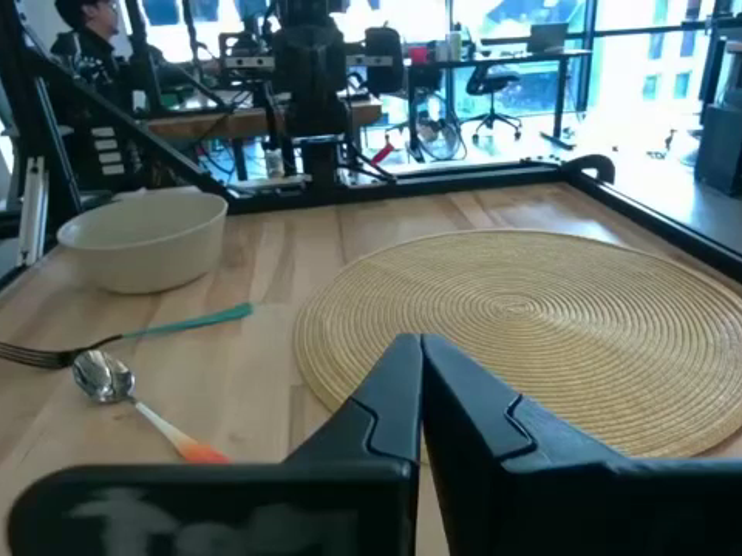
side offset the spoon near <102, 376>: 22 cm to the left
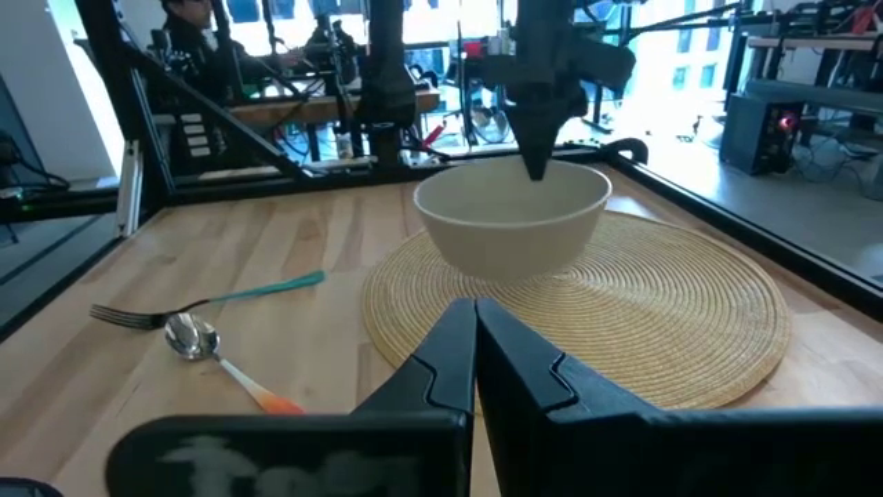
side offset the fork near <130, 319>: 30 cm to the left
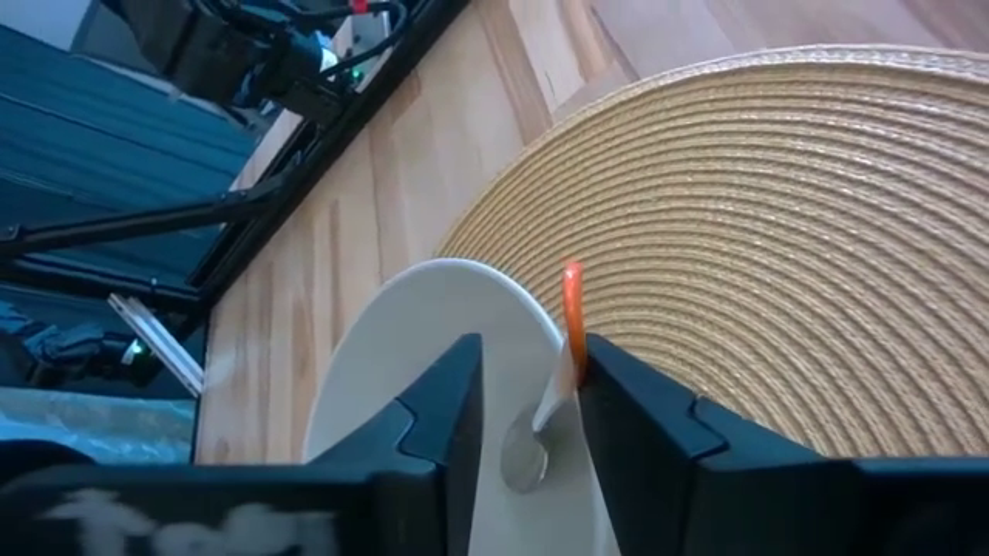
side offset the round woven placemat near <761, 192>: 8 cm to the right
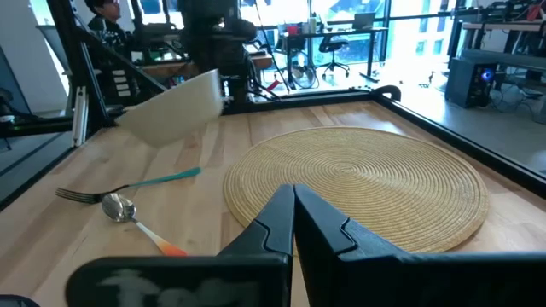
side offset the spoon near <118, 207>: 22 cm to the left
